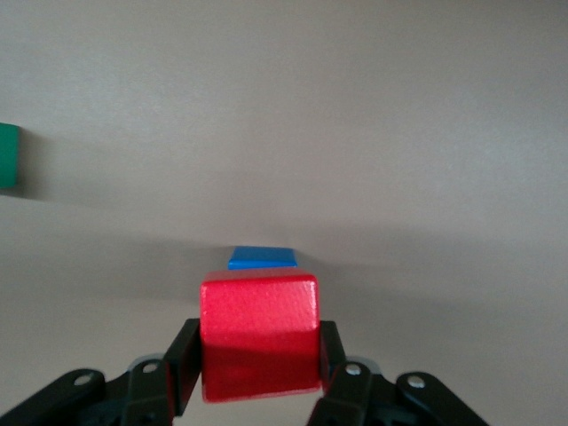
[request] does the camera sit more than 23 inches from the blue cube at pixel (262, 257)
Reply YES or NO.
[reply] NO
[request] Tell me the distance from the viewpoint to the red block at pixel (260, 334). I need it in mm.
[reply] 145 millimeters
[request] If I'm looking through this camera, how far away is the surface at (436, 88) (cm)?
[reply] 28.1 centimeters
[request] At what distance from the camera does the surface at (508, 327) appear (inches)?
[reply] 12.2 inches
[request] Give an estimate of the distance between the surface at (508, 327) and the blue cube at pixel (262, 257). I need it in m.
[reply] 0.238 meters
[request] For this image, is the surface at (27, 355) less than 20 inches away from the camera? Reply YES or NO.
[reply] YES
